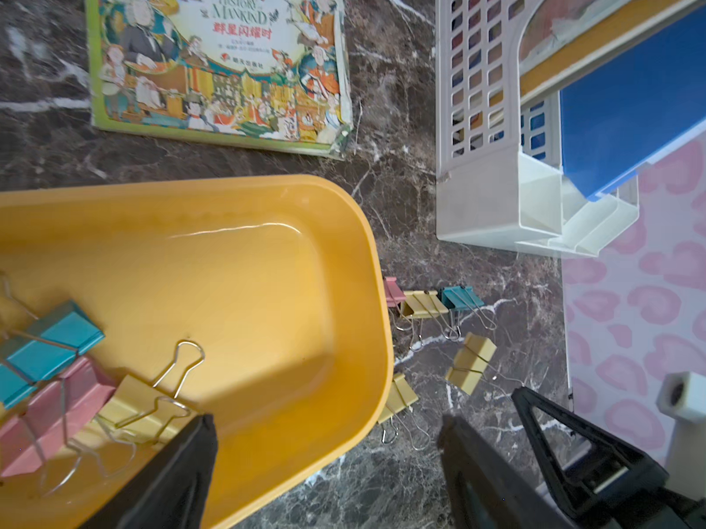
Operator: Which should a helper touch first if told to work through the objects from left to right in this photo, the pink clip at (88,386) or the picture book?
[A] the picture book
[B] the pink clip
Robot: [B] the pink clip
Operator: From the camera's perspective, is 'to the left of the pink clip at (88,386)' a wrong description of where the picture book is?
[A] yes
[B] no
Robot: [A] yes
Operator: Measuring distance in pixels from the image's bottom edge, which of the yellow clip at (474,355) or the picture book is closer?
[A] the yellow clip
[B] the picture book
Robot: [A] the yellow clip
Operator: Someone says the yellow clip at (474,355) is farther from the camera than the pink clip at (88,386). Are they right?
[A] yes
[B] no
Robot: [A] yes
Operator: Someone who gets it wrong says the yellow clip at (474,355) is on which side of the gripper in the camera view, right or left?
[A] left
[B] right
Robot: [A] left
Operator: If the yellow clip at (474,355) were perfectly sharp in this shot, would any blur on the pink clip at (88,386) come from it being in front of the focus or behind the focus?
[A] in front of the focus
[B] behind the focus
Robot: [A] in front of the focus
